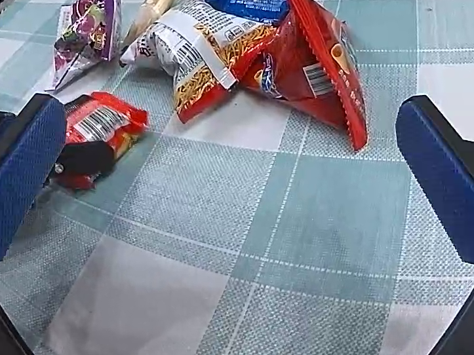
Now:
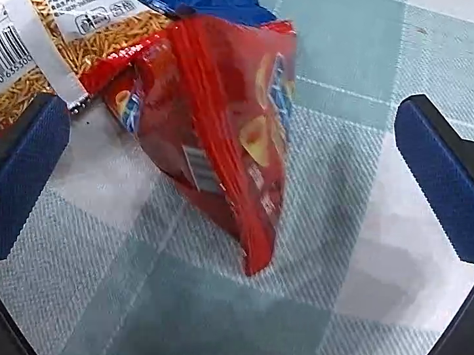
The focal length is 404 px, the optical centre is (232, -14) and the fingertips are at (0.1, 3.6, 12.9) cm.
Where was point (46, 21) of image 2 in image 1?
[208, 36]
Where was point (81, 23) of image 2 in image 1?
[228, 35]
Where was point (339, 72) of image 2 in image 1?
[381, 42]
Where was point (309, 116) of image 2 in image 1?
[368, 68]
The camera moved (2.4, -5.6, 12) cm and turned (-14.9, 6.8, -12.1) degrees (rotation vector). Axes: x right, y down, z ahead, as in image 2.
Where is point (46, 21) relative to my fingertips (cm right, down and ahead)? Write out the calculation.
Same point in image 1: (208, 36)
Lens distortion: too large to triangulate
Estimated depth ~ 14.2 cm
Right of the camera ~ -7.1 cm
Down from the camera ~ 1.3 cm
Offset = (right, down, depth) - fingertips = (-7.1, 1.3, 14.2) - (0.1, 3.6, 12.9) = (-7.2, -2.3, 1.3) cm
Would the fingertips close on that exact spot? no
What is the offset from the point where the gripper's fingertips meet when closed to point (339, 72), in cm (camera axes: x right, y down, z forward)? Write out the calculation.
Same point in image 1: (381, 42)
Lens distortion: small
With the camera's turn undone = (381, 42) rotated by (14.9, -6.8, 12.1) degrees = (324, -39)
Parallax in y = -39 - 72 = -111 px
Pixels from centre = -39 - (-14) = -25 px
Depth = (focal length * move down - pixels from centre * move ahead) / parallax = (404 * (-5.6) - (-25) * 12) / (-111) = (-2262.4 - (-300)) / (-111) = -1962.4 / (-111) = 17.7 cm
Right of the camera ~ 4.9 cm
Down from the camera ~ 3.9 cm
Offset = (right, down, depth) - fingertips = (4.9, 3.9, 17.7) - (0.1, 3.6, 12.9) = (4.8, 0.3, 4.8) cm
Would the fingertips close on that exact spot? no
